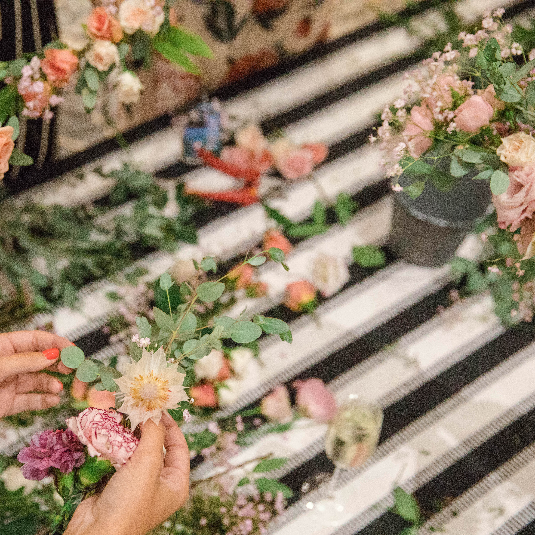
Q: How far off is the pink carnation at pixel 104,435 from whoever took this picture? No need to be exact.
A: Its depth is about 57 centimetres.
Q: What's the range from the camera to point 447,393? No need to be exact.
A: Somewhere near 91 centimetres.
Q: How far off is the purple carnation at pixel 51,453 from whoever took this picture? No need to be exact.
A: Roughly 59 centimetres from the viewpoint.
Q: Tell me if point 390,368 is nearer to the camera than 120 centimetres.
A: yes
